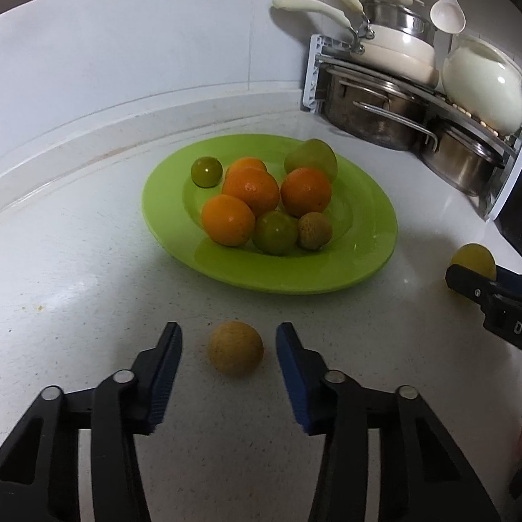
I'd like to know the width of the small brownish-yellow fruit at pixel (235, 349). Answer: I'd say 1.1 inches.
Which has the lower depth value, the green plate or the small brownish-yellow fruit at pixel (235, 349)? Answer: Should be the small brownish-yellow fruit.
